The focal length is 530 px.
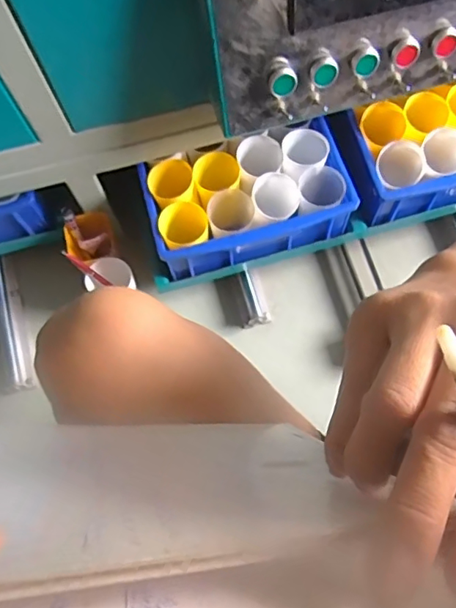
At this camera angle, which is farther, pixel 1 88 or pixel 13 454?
pixel 1 88

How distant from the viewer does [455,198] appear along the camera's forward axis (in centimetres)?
76.9

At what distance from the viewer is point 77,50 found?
544 mm

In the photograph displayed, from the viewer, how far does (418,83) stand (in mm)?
611

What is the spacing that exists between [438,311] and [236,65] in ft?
1.424

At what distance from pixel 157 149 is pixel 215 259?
0.163m

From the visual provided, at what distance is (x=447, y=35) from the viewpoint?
562mm

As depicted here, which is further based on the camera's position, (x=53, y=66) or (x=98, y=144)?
(x=98, y=144)

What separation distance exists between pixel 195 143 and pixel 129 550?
2.069 ft

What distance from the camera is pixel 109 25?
0.532m

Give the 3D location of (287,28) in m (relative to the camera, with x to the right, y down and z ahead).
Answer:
(0.057, -0.260, 0.519)

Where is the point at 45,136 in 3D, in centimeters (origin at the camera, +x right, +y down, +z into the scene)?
(-21.0, -19.2, 63.9)

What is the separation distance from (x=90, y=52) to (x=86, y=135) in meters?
0.115

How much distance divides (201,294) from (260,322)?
9.8cm

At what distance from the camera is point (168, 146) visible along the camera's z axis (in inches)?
27.80

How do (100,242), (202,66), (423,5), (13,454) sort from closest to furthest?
(13,454)
(423,5)
(202,66)
(100,242)

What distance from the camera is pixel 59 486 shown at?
0.711ft

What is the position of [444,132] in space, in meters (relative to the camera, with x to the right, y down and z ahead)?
(0.294, -0.232, 0.725)

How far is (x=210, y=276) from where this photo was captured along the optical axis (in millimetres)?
782

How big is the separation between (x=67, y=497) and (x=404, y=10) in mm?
534

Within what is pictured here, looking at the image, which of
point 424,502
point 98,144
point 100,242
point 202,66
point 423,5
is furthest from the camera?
point 100,242

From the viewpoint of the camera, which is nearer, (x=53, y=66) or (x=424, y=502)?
(x=424, y=502)

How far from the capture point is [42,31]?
51.7cm
